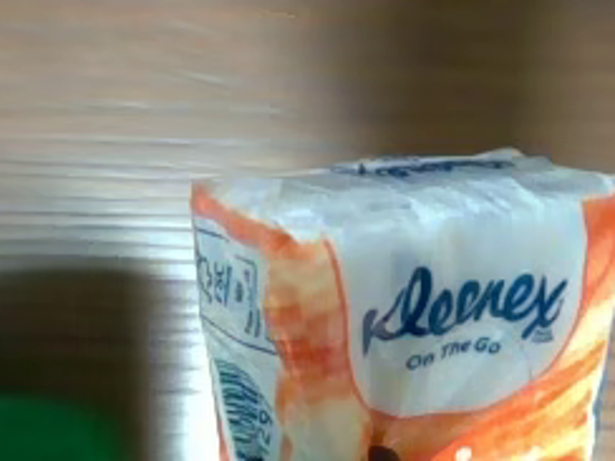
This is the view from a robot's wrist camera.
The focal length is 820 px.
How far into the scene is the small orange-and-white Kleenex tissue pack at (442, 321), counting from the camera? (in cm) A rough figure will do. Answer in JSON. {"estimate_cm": 9}
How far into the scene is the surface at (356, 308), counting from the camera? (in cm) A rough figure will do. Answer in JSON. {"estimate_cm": 8}
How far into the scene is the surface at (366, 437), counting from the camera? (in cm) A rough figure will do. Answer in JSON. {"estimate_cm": 9}
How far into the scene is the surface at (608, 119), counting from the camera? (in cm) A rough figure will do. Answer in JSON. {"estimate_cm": 17}
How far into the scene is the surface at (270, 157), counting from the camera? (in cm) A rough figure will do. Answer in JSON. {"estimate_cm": 17}
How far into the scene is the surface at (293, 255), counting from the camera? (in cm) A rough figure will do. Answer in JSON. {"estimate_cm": 8}
